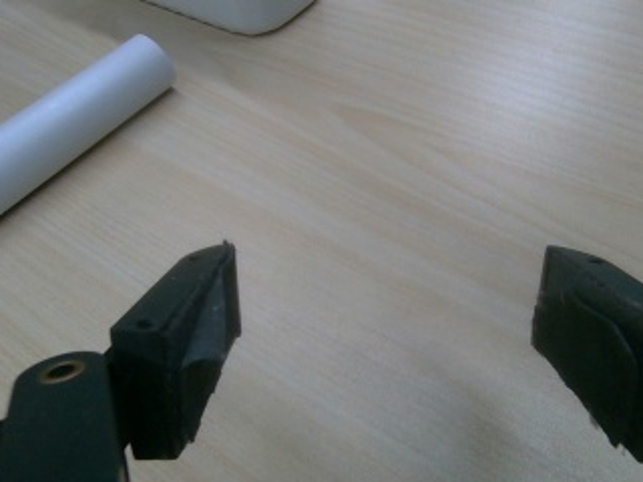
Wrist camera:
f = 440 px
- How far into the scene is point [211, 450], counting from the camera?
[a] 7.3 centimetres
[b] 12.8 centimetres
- b
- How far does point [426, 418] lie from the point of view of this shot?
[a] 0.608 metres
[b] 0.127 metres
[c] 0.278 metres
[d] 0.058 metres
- b
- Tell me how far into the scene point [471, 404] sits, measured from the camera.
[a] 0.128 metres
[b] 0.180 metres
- a
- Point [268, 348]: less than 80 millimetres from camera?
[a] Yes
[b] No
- b
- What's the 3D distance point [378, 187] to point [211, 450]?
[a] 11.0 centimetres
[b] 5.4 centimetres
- a
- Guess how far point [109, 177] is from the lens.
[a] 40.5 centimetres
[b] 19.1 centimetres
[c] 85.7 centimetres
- b
